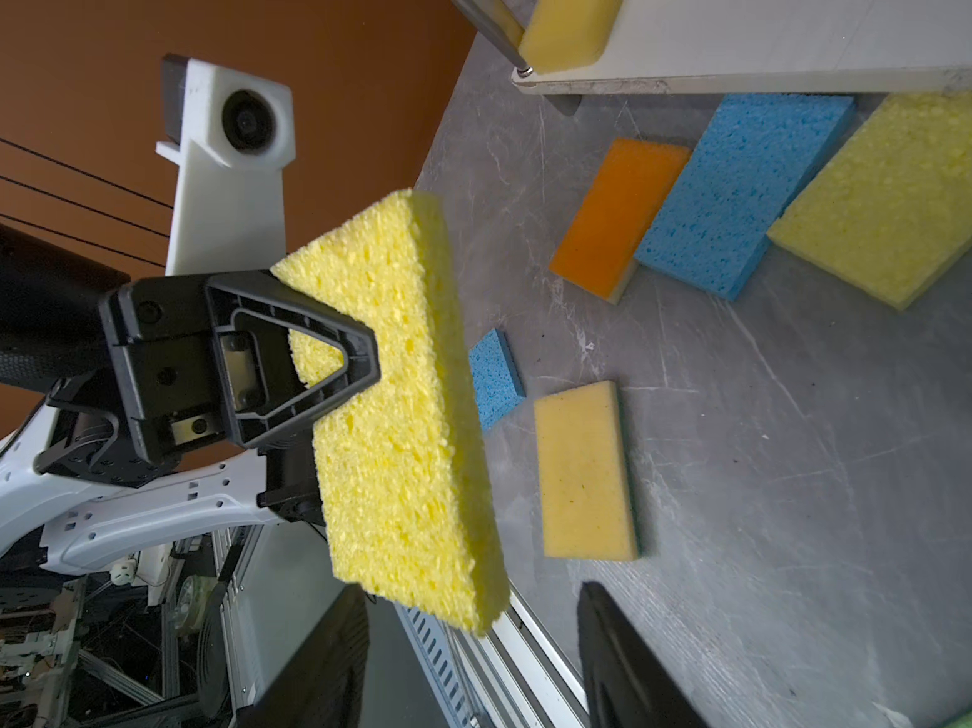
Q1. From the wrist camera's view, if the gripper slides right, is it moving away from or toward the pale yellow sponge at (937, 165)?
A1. toward

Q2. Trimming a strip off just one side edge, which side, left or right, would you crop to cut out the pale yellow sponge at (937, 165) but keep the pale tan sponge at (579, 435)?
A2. right

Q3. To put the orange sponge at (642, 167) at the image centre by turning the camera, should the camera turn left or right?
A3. right

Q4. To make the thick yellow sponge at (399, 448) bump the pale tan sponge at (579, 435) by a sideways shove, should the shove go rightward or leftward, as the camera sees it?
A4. rightward

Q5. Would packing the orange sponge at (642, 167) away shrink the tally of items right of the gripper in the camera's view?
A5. yes

